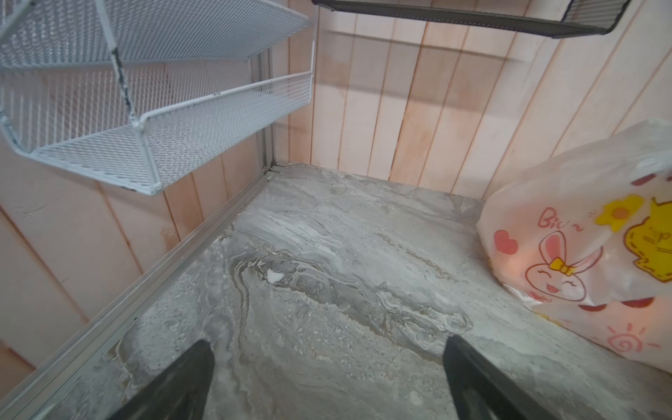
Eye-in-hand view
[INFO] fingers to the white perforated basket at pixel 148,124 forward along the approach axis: 8.0 cm
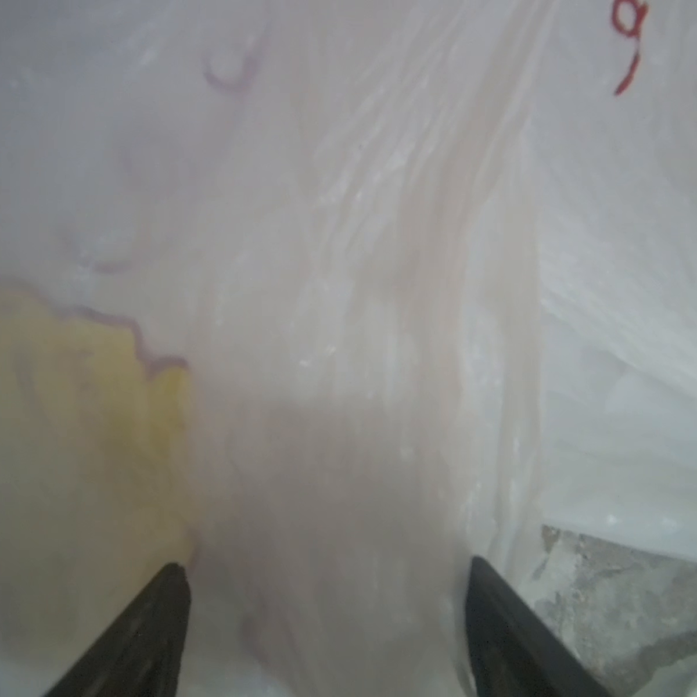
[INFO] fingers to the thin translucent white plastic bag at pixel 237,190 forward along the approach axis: 6.0 cm
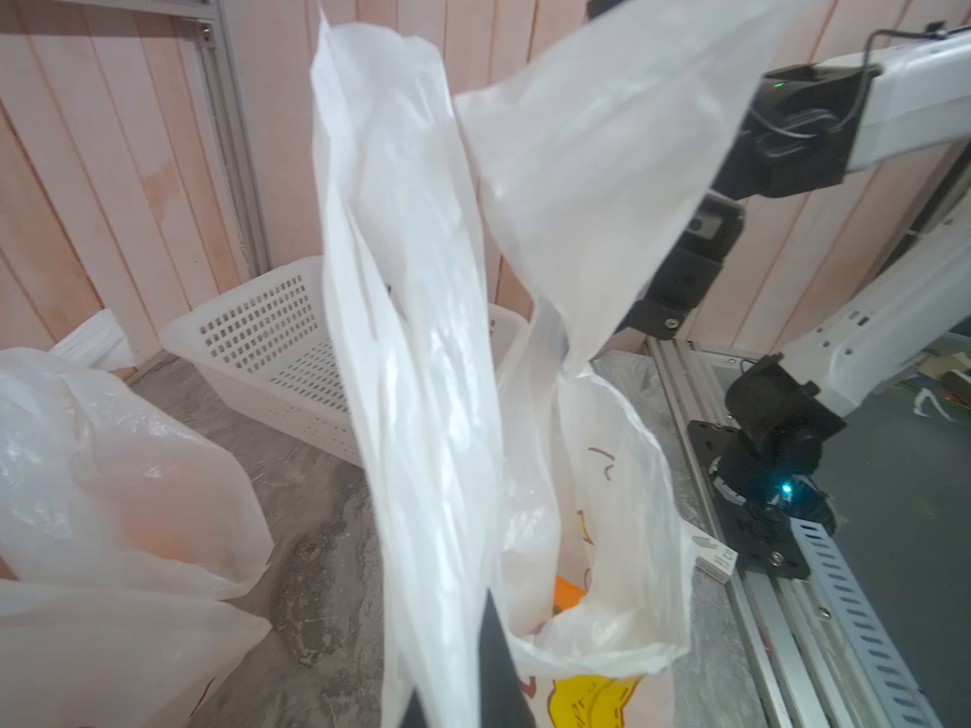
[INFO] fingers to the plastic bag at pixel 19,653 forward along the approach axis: 4.1 cm
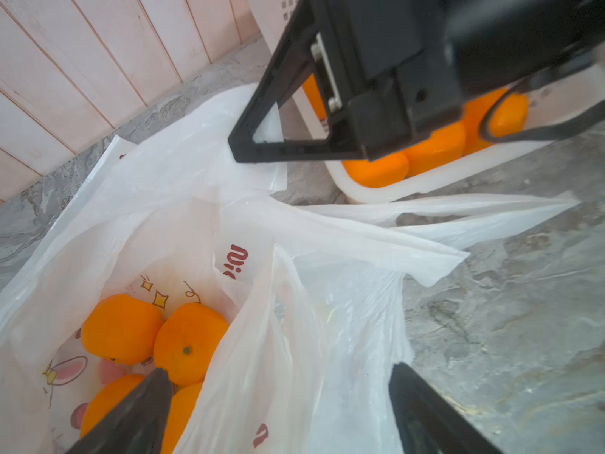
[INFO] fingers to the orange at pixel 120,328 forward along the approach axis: 12.2 cm
